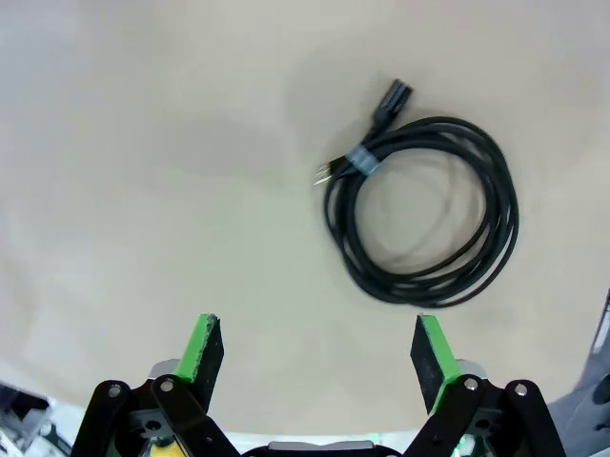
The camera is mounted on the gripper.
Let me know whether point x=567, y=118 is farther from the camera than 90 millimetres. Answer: yes
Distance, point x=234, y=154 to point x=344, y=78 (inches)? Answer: around 3.7 inches
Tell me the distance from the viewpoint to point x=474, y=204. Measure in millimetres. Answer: around 230 millimetres
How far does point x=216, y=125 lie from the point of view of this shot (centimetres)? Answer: around 23.4 centimetres
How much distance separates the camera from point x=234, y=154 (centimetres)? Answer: around 24.0 centimetres
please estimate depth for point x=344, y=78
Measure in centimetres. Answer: around 21.1 centimetres
